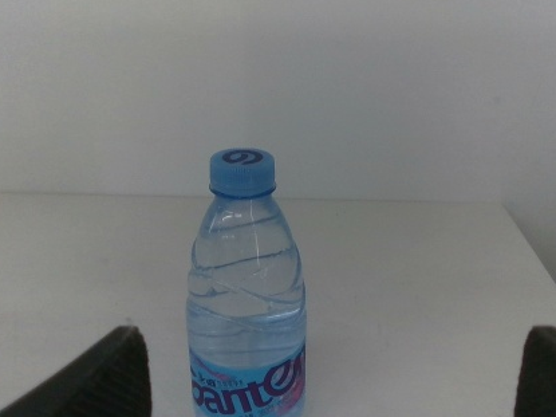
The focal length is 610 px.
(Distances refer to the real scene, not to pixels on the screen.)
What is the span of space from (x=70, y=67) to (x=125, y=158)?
0.105 metres

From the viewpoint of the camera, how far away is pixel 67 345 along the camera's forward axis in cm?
43.0

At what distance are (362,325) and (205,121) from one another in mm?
285

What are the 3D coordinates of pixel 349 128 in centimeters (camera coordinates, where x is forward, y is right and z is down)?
(63.0, 7.4, -8.4)

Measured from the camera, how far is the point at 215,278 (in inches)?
12.30

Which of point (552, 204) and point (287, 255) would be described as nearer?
point (287, 255)

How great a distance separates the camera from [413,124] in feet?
2.048

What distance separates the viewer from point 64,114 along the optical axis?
25.06 inches

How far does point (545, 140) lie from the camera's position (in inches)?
24.61

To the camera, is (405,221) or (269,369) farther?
(405,221)

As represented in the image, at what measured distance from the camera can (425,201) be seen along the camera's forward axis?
66.6 centimetres

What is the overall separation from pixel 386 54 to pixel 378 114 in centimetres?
6.2

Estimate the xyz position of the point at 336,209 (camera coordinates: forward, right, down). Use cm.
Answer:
(64.4, 6.3, 0.1)

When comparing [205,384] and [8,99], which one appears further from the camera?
[8,99]

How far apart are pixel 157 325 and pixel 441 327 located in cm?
21.5

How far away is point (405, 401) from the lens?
0.391m

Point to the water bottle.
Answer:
(247,319)

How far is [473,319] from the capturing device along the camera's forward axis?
473 mm
